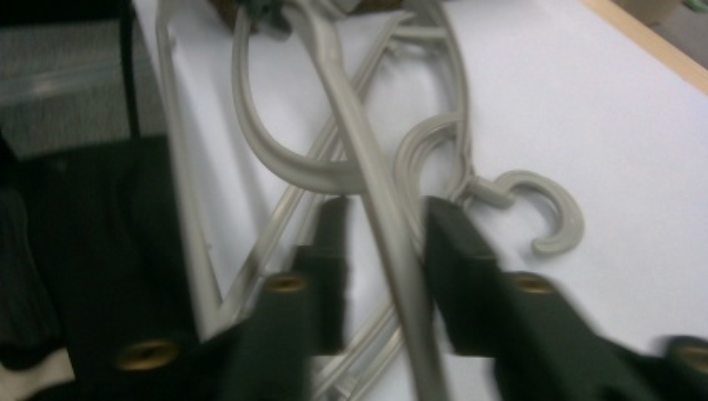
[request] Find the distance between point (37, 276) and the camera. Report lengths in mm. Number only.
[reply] 271
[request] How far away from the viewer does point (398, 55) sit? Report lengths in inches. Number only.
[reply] 13.6
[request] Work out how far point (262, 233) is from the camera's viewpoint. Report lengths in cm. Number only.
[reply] 23.3
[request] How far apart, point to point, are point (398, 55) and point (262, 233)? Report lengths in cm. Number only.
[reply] 21.8
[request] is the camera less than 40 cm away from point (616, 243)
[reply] yes
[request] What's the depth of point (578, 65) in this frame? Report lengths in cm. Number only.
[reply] 37.3
